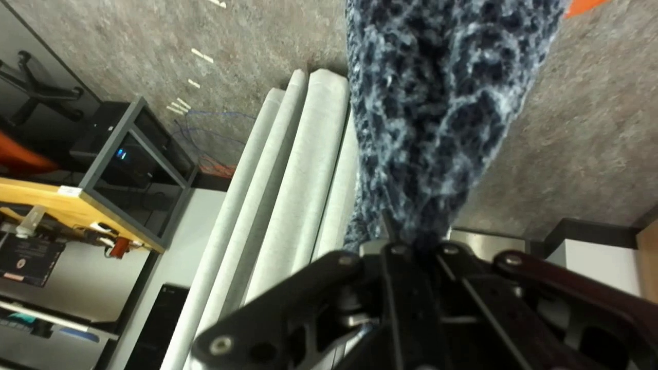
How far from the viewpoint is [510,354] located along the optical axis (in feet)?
0.257

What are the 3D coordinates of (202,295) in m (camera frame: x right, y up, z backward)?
(-0.505, -0.434, -1.487)

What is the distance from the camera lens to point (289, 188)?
5.201ft

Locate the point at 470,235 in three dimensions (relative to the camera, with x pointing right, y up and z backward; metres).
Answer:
(1.138, -0.402, -3.062)

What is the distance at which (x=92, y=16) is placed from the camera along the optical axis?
206.1 centimetres

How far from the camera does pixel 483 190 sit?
2552mm

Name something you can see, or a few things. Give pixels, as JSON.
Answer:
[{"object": "gathered blanket", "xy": [437, 113]}]

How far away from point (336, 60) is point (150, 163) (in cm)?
178.3

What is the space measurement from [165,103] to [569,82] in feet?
7.859

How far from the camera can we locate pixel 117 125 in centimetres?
260.1

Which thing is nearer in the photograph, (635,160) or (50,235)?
(635,160)

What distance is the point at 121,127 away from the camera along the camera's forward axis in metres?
2.560

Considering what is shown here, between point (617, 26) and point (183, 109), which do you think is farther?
point (183, 109)

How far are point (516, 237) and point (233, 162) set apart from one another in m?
2.346

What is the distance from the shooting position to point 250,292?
1448mm

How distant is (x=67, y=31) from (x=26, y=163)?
102.4 centimetres

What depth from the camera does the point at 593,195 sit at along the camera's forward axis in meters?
2.294
